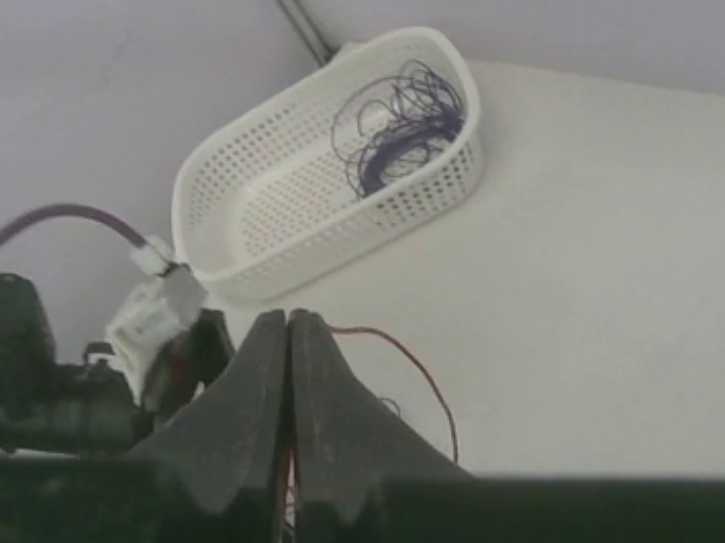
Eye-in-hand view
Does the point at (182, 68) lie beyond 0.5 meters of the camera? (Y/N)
Y
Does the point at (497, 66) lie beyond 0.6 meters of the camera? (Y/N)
Y
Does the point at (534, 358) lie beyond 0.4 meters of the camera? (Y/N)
Y
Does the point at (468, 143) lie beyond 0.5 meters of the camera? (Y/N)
Y
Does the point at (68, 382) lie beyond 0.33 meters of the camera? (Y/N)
Y
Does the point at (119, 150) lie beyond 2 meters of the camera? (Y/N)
N
